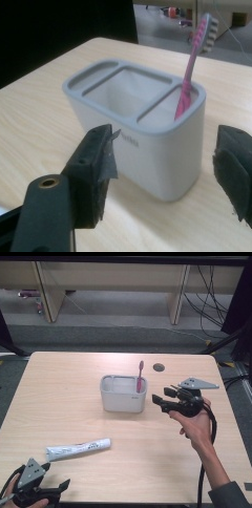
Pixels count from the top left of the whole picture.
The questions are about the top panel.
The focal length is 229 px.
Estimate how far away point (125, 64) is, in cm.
26.1
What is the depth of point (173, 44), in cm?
192.5
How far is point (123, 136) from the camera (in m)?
0.204
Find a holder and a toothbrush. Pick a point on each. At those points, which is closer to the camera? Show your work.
Holder: pixel (142, 130), depth ~ 17.6 cm
Toothbrush: pixel (191, 67), depth ~ 20.4 cm
Depths: 17.6 < 20.4
Closer to the camera: holder
